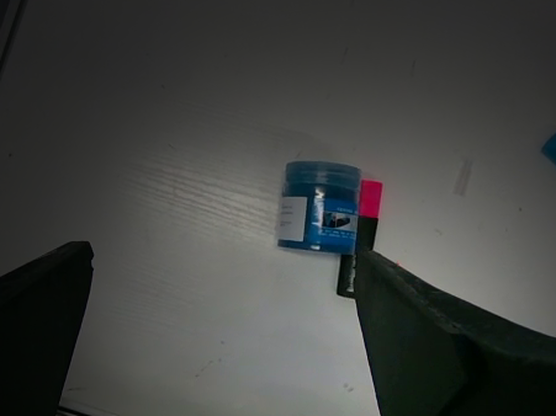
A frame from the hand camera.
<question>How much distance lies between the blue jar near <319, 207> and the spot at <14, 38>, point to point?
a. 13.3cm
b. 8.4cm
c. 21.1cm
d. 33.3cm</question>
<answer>d.</answer>
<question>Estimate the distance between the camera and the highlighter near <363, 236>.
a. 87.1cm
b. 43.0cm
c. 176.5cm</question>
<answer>b.</answer>
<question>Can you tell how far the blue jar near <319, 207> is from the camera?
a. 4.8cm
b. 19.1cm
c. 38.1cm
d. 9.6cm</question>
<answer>c.</answer>
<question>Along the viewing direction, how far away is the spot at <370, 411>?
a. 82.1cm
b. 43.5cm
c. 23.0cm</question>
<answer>b.</answer>
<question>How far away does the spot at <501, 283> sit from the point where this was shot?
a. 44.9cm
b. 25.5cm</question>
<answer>a.</answer>
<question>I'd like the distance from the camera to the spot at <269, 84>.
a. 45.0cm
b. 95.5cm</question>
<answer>a.</answer>
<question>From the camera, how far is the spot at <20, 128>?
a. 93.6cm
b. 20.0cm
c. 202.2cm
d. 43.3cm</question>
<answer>d.</answer>
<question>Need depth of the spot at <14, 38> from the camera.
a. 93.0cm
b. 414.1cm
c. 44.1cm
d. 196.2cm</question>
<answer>c.</answer>
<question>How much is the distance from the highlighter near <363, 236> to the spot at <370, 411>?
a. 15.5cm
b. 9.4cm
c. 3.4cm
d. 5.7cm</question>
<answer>a.</answer>
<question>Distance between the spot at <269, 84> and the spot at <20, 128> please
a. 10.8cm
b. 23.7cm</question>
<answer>b.</answer>
